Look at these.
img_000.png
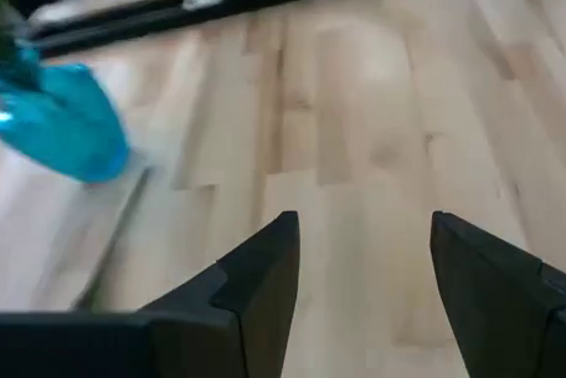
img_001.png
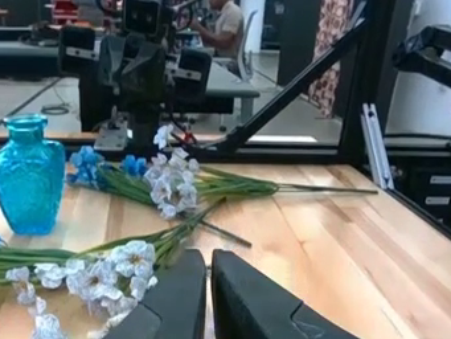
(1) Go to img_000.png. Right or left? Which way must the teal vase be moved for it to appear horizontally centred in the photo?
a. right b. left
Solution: a
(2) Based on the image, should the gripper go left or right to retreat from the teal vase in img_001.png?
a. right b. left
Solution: a
